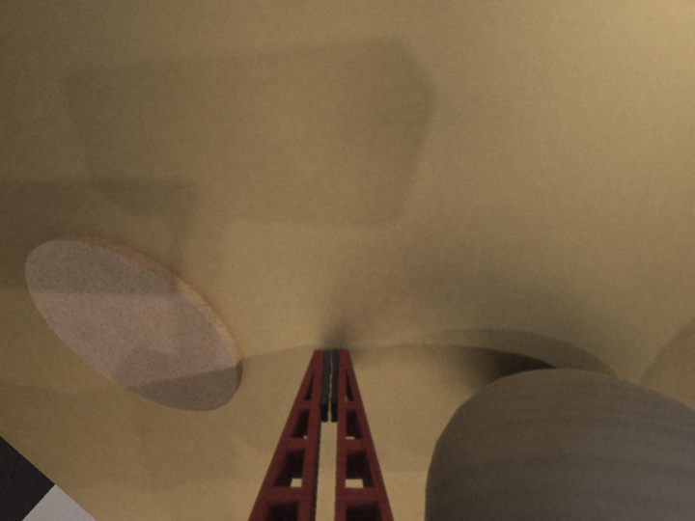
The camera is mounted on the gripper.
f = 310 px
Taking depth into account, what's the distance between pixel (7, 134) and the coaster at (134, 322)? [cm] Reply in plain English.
Just about 6.8 centimetres.
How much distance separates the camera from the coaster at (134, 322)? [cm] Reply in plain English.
11.7 centimetres, roughly.
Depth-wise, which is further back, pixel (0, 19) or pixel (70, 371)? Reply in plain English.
Pixel (70, 371).
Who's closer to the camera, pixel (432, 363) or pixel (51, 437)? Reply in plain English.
I'd say pixel (432, 363).
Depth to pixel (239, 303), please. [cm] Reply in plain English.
Somewhere near 10.2 centimetres.
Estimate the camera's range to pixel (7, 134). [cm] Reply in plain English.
8.8 centimetres, roughly.
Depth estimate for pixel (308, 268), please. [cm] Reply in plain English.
Approximately 8.7 centimetres.
